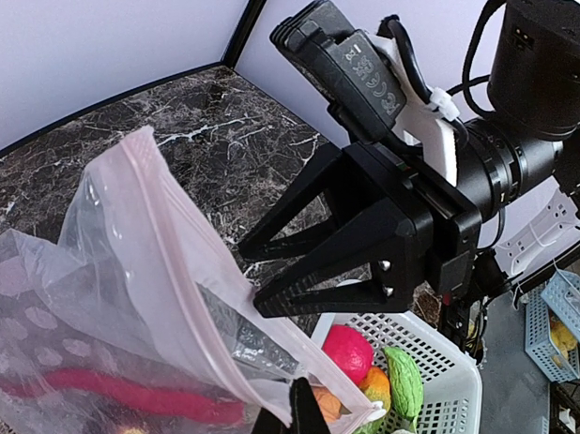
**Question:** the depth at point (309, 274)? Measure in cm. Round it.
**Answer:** 14 cm

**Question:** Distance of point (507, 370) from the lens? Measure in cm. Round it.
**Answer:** 55 cm

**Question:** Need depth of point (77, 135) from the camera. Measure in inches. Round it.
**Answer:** 16 in

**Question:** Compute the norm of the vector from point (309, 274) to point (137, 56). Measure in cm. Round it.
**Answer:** 56 cm

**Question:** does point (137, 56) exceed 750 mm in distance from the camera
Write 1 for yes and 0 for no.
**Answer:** 0

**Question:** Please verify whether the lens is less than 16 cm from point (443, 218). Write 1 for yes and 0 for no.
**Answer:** 1

